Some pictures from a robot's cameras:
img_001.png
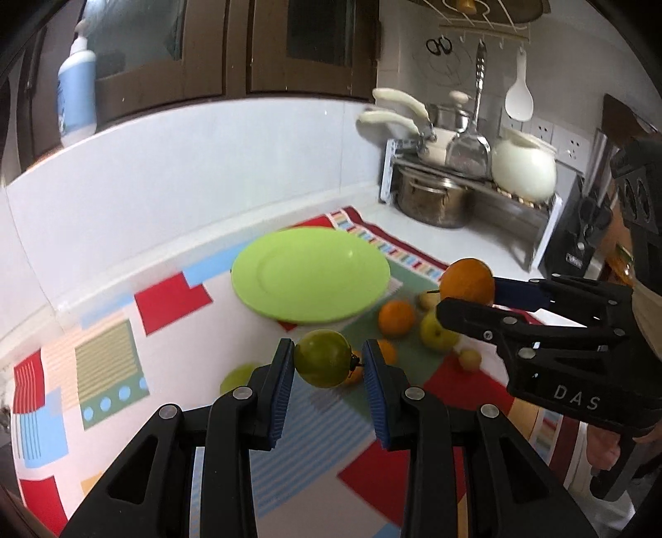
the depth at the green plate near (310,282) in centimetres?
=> Approximately 34.8 cm.
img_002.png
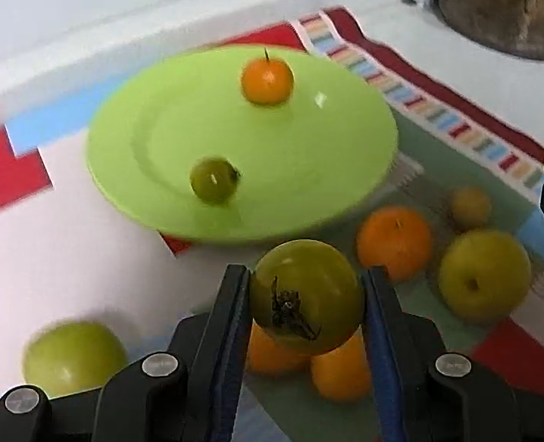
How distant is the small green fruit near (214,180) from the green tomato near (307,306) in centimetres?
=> roughly 17.6 cm
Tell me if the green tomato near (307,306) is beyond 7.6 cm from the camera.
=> yes
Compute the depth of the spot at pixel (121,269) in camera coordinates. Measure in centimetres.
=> It's roughly 26.2 cm from the lens.
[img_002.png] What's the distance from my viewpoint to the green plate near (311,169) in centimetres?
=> Maybe 31.1 cm.
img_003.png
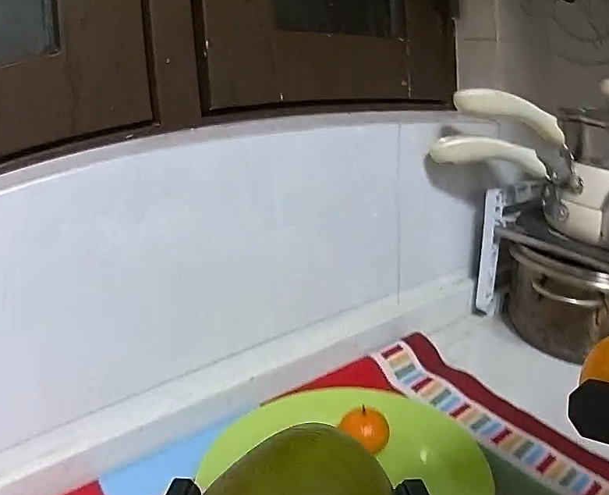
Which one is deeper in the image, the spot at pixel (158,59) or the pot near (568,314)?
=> The pot near (568,314) is further away.
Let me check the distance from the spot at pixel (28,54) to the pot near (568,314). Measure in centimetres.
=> Best guess: 56.7 cm.
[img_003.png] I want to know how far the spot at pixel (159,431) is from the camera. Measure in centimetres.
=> 35.9 cm from the camera.
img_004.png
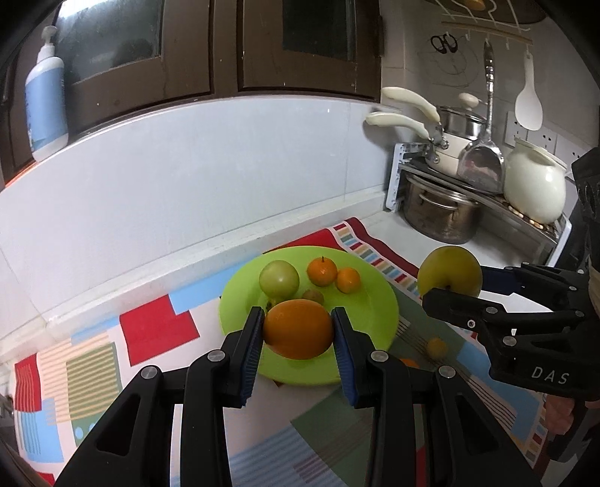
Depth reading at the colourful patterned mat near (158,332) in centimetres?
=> Around 24.7 cm.
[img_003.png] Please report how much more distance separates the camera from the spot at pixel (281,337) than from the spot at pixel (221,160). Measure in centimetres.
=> Roughly 7.7 cm farther from the camera.
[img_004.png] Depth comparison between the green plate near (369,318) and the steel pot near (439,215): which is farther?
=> That's the steel pot.
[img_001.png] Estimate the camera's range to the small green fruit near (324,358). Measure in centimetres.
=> The depth is 10.6 cm.
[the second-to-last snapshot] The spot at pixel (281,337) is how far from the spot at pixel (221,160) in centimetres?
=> Roughly 17.6 cm in a straight line.
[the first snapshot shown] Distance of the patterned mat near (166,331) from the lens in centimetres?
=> Roughly 26.7 cm.
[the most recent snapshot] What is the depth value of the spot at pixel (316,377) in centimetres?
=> Roughly 19.8 cm from the viewpoint.
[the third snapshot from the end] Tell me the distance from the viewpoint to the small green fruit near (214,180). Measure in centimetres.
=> It's 27.4 cm away.
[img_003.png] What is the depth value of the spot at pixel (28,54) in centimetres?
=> Maybe 31.8 cm.
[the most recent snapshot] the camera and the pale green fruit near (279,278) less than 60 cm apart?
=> yes
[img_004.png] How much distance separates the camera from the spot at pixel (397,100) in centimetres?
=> Roughly 30.7 cm from the viewpoint.
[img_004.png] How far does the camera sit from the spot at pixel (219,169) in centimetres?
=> The depth is 27.4 cm.
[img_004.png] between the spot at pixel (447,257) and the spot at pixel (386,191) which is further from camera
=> The spot at pixel (386,191) is further away.
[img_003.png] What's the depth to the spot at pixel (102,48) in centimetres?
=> Close to 34.9 cm.
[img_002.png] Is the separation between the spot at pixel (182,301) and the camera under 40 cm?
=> yes
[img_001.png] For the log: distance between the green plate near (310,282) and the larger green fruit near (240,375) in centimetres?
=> I'd say 18.6 cm.
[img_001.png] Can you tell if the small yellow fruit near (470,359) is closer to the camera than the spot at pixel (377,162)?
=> yes
